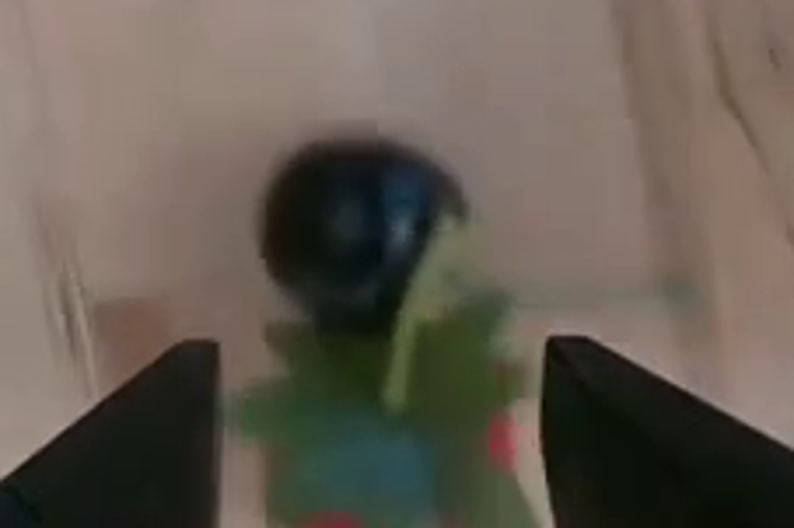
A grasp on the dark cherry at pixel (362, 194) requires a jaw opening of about 2.2 cm.
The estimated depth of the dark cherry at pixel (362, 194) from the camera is 14.5 cm.
